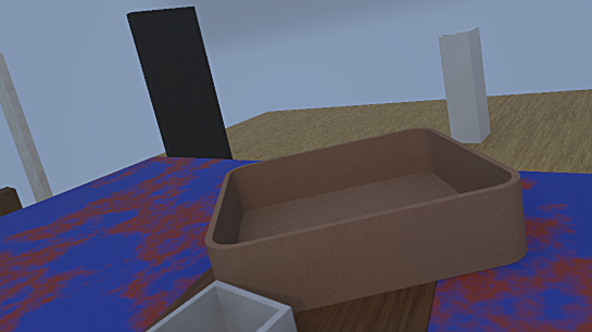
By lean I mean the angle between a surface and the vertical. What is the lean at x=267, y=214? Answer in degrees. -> 90 deg
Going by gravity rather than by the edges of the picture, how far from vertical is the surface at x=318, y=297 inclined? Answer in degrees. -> 0 deg
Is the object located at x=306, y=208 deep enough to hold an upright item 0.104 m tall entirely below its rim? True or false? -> false
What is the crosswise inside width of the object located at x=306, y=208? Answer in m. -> 0.215 m
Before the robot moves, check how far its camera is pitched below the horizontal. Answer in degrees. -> 17 deg
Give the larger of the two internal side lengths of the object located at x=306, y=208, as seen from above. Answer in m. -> 0.255 m
